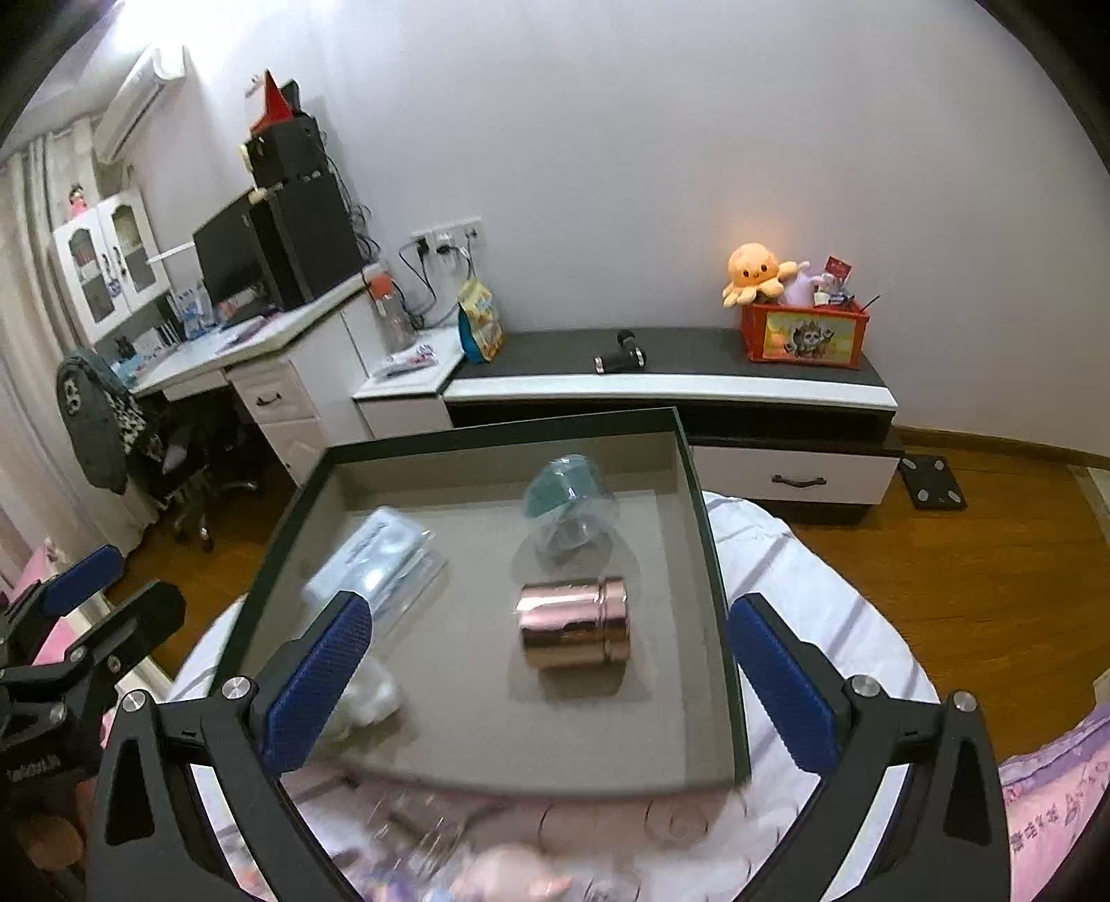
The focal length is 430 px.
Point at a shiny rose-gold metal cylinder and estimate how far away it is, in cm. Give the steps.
Position in the image: (574, 623)
Edge pixels: (519, 629), (628, 618)
Apparent span = sqrt((628 - 519)**2 + (629 - 618)**2) = 110 px
Actual span ~ 5.1 cm
Distance from the camera = focal length * actual span / apparent span = 430 * 5.1 / 110 = 19.9 cm
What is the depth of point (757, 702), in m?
0.175
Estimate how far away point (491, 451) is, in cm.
30.8
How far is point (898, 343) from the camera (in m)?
0.957
